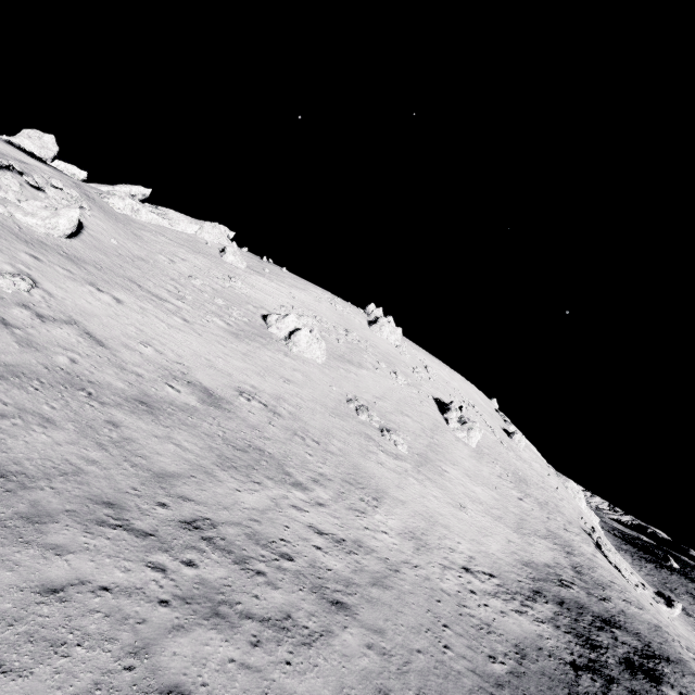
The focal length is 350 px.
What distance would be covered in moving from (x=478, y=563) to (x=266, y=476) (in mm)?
14768

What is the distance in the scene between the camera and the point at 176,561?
379 inches

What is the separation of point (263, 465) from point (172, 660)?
9330 mm

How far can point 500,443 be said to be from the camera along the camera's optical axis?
57.3 m

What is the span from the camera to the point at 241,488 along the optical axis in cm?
1437

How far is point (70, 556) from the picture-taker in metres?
8.10

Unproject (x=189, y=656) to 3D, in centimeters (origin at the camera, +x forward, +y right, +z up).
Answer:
(766, -348, -681)

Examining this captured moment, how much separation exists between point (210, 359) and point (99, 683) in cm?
1795

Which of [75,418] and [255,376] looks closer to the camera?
[75,418]

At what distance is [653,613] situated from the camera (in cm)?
3023

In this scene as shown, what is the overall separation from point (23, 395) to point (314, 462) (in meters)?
13.1

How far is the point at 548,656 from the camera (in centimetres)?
1599

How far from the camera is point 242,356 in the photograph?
2633 centimetres

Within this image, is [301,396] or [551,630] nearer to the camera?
[551,630]

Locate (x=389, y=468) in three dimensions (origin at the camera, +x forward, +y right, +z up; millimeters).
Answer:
(25312, 3045, -8820)

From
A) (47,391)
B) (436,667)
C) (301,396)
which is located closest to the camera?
(436,667)

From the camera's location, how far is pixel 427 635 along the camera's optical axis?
42.0ft

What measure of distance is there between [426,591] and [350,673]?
7.11m

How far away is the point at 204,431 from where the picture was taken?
635 inches

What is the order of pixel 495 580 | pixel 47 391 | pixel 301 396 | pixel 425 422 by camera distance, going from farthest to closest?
pixel 425 422, pixel 301 396, pixel 495 580, pixel 47 391

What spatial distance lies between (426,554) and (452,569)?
5.60 ft

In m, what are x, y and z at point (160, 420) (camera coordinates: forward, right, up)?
(14.91, -8.04, -3.15)

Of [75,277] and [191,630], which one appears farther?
[75,277]
